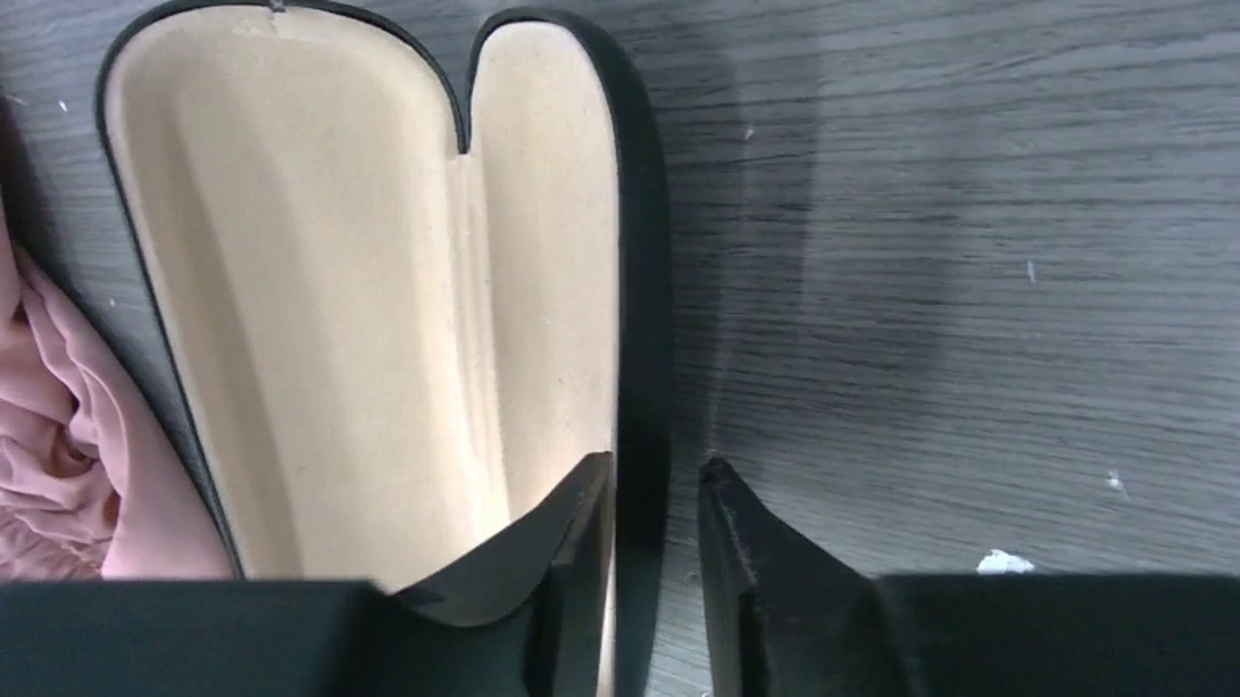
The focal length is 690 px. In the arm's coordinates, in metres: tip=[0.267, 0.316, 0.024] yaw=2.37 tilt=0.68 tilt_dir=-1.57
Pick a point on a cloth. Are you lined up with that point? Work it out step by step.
Cloth: at (105, 516)
Where the gripper would land if it went straight down: (677, 449)
Error right in the picture ≈ -0.242 m
Error up in the picture ≈ -0.079 m
Picture right, in the arm's axes = (cos(yaw), sin(yaw)) = (cos(2.37), sin(2.37)) = (-0.717, 0.697)
Picture up, in the arm's axes = (-sin(yaw), cos(yaw)) = (-0.697, -0.717)
Move = error right · picture right + error up · picture up = -0.242 · (-0.717, 0.697) + (-0.079) · (-0.697, -0.717) = (0.229, -0.112) m
New position = tip + move = (0.267, 0.316) + (0.229, -0.112) = (0.496, 0.204) m
Length of the move = √(0.229² + (-0.112)²) = 0.255 m
Lined up (within 0.02 m)? 0.255 ≥ 0.02, so no
